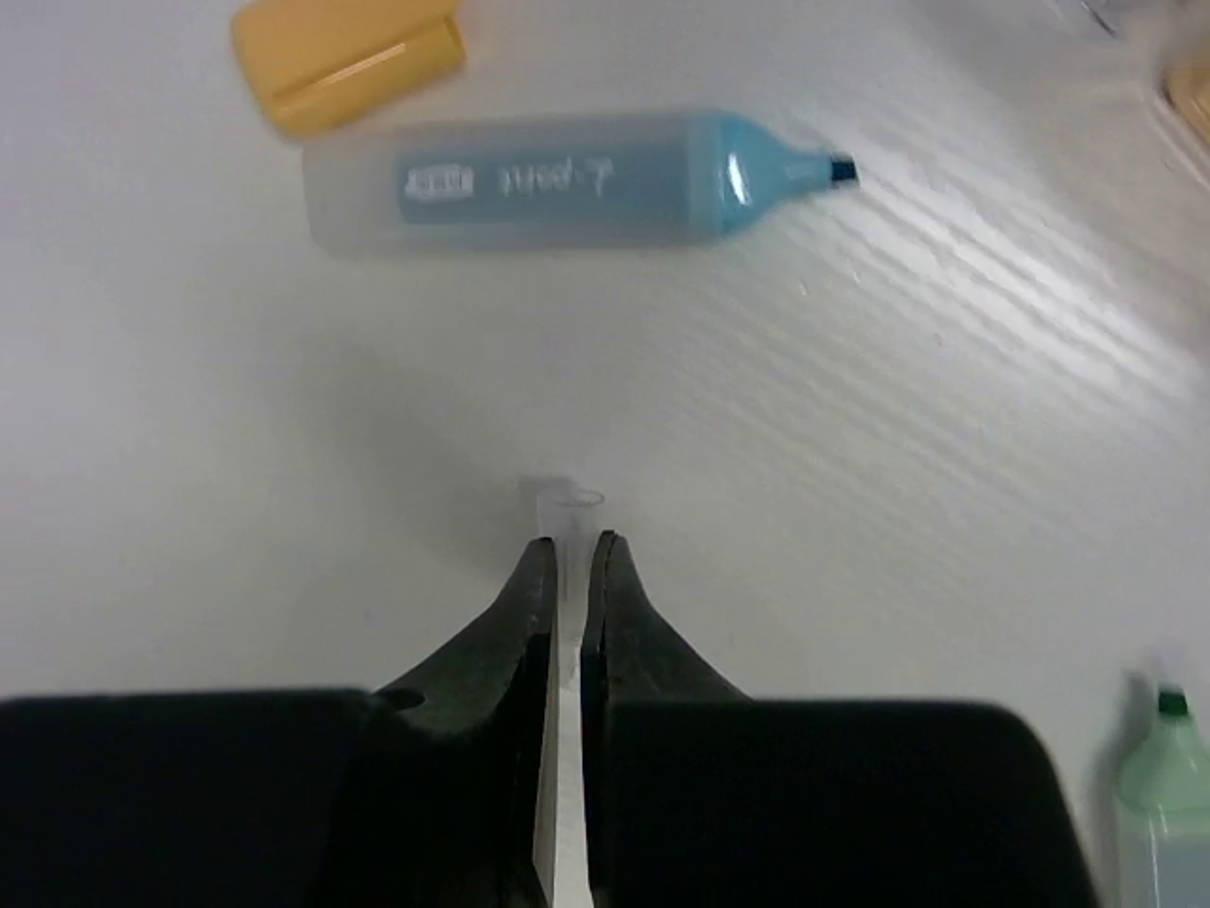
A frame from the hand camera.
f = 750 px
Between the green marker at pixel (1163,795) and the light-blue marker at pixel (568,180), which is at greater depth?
the green marker

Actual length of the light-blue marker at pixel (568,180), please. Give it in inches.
4.2 inches

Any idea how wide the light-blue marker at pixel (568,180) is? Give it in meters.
0.023 meters

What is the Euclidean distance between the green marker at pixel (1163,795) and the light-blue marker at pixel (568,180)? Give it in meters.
0.178 meters

